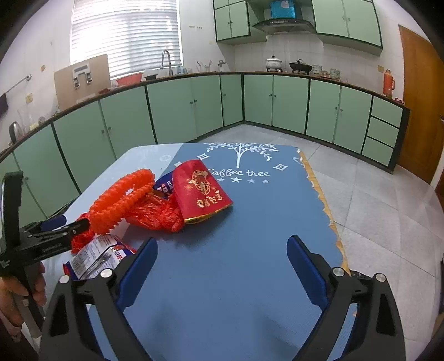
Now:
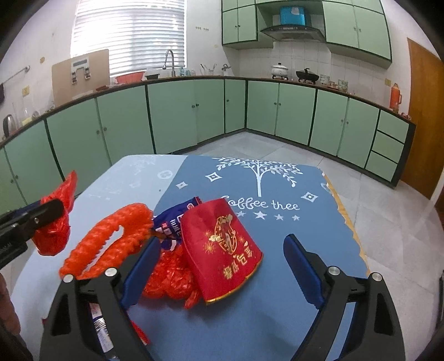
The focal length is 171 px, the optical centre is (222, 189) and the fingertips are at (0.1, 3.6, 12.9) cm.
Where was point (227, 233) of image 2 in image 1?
[202, 182]
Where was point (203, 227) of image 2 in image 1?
[185, 175]
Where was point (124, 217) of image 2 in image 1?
[135, 176]
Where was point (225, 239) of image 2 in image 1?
[200, 184]
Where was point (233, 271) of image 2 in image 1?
[205, 205]
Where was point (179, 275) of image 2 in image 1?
[170, 211]
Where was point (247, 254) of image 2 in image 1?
[218, 198]
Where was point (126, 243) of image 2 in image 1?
[136, 194]
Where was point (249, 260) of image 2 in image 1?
[219, 202]
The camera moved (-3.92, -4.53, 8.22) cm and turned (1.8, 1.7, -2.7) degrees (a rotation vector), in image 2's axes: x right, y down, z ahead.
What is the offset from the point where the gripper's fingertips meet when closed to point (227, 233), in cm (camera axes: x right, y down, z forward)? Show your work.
Match in image 1: (202, 182)
Lens distortion: small
Corrected for the turn = (202, 182) rotated by (-1.8, -1.7, 2.7) degrees = (197, 186)
Disparity in y = 186 - 233 = -47 px
Pixels from centre = 186 - 189 = -3 px
Depth = (focal length * move down - pixels from centre * move ahead) / disparity = (171 * (-4.53) - (-3) * 8.22) / (-47) = (-774.63 - (-24.66)) / (-47) = -749.97 / (-47) = 16.0 cm
Right of the camera = (x - centre x) * depth / focal length = (227 - 222) * 16.0 / 171 = 0.5 cm
Down from the camera = (y - centre y) * depth / focal length = (233 - 189) * 16.0 / 171 = 4.1 cm
Offset = (right, down, depth) - fingertips = (0.5, 4.1, 16.0) - (0.1, 3.6, 12.9) = (0.4, 0.5, 3.1) cm
Between the fingers? no
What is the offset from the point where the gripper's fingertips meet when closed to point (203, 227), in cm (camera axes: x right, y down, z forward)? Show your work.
Match in image 1: (185, 175)
Lens distortion: small
Corrected for the turn = (185, 175) rotated by (-1.8, -1.7, 2.7) degrees = (180, 178)
Disparity in y = 178 - 227 = -49 px
Pixels from centre = 178 - 189 = -11 px
Depth = (focal length * move down - pixels from centre * move ahead) / disparity = (171 * (-4.53) - (-11) * 8.22) / (-49) = (-774.63 - (-90.42)) / (-49) = -684.21 / (-49) = 14.0 cm
Right of the camera = (x - centre x) * depth / focal length = (203 - 222) * 14.0 / 171 = -1.6 cm
Down from the camera = (y - centre y) * depth / focal length = (227 - 189) * 14.0 / 171 = 3.1 cm
Offset = (right, down, depth) - fingertips = (-1.6, 3.1, 14.0) - (0.1, 3.6, 12.9) = (-1.7, -0.5, 1.1) cm
Between the fingers? maybe
